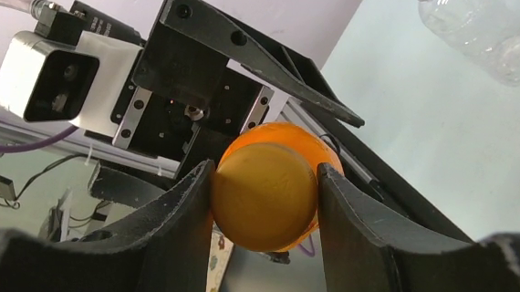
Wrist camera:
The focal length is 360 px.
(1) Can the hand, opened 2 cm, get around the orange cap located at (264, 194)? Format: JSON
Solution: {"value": false}
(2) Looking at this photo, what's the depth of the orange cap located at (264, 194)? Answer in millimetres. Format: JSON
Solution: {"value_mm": 124}
